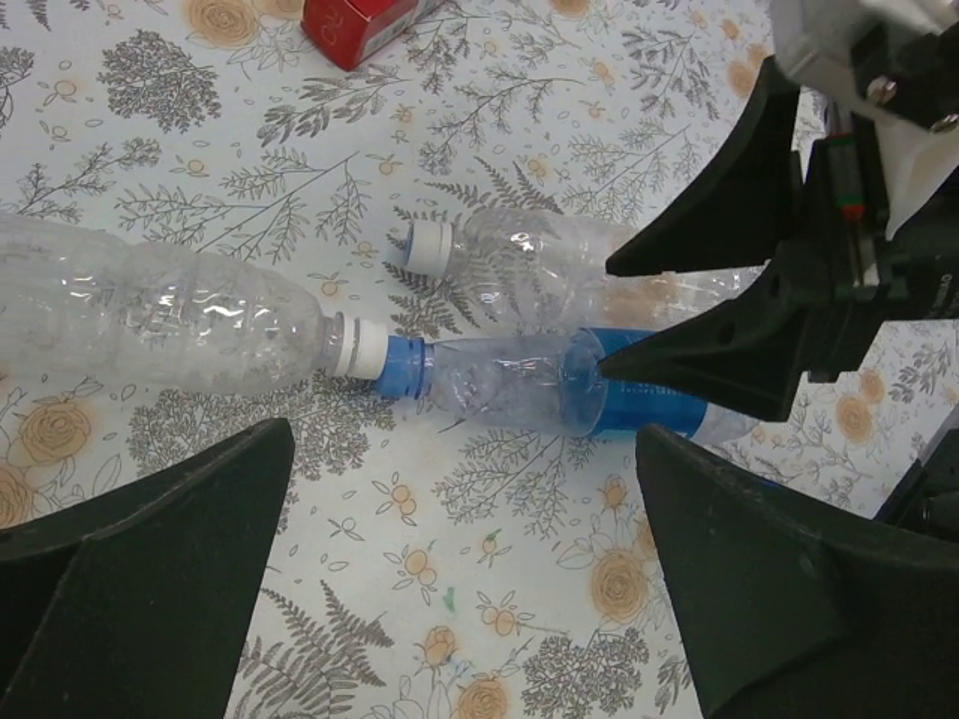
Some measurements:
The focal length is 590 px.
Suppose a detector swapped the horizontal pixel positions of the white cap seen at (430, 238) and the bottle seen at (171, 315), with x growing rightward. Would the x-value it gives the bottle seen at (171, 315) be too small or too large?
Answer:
too large
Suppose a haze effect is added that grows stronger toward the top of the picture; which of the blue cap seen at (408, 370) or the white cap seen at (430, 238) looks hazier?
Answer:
the white cap
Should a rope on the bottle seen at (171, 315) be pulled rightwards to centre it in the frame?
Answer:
yes
